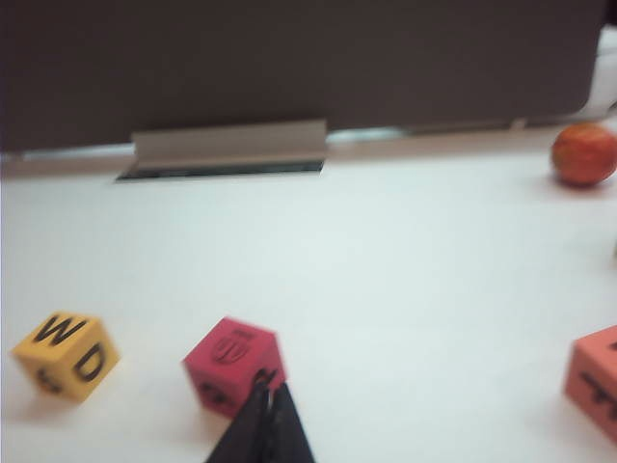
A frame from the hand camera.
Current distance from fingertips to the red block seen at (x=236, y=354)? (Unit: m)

about 0.229 m

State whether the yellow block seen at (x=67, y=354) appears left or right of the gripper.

left

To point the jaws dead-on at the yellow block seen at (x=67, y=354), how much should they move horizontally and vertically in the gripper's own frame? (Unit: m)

left: 0.187 m, then down: 0.180 m

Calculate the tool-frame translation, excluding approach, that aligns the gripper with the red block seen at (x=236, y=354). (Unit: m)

left: 0.050 m, then down: 0.158 m

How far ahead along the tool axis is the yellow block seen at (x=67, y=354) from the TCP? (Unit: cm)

about 17.6 cm

